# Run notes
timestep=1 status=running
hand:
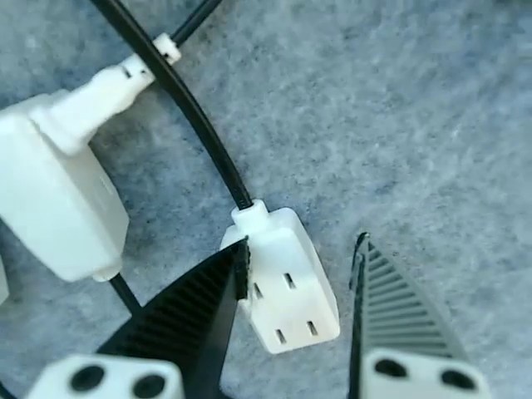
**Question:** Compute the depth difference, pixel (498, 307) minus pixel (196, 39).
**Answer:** about 4.2 cm

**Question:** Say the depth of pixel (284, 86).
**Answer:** about 11.4 cm

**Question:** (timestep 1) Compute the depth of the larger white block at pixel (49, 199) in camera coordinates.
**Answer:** about 10.1 cm

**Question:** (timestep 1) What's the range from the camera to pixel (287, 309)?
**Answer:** about 13.2 cm

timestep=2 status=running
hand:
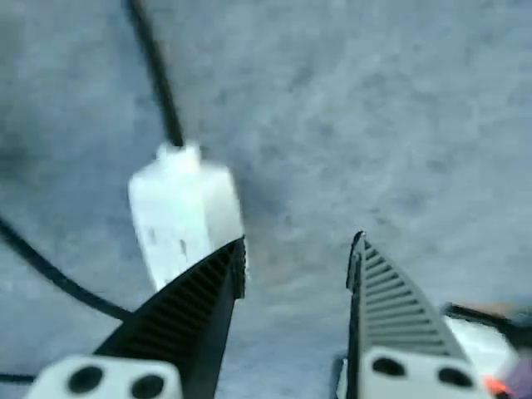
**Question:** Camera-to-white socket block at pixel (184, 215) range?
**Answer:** about 12.7 cm

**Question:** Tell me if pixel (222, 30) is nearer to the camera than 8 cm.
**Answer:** no

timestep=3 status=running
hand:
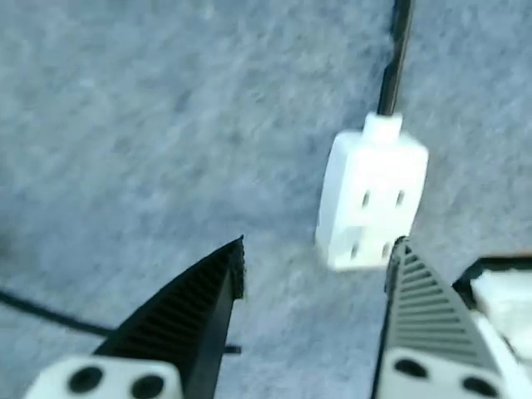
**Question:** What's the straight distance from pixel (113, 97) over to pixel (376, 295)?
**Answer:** about 14.4 cm

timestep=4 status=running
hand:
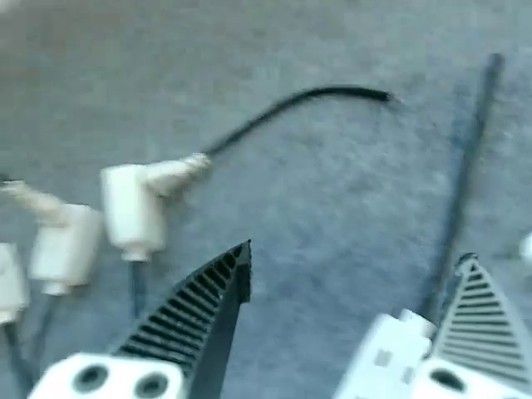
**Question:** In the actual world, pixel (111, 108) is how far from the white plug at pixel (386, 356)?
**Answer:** about 28.0 cm

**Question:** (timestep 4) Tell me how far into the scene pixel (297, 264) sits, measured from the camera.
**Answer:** about 21.5 cm

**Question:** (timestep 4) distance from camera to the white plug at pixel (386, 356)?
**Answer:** about 16.9 cm

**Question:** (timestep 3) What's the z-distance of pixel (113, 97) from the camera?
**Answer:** about 11.4 cm

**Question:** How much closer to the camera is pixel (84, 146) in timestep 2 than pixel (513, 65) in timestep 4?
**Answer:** 9.1 cm

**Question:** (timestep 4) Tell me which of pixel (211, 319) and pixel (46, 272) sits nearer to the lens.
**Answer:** pixel (211, 319)

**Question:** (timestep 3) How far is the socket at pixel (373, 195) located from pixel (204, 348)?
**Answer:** about 7.4 cm

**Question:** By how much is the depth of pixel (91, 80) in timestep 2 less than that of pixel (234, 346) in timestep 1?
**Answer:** 4.6 cm

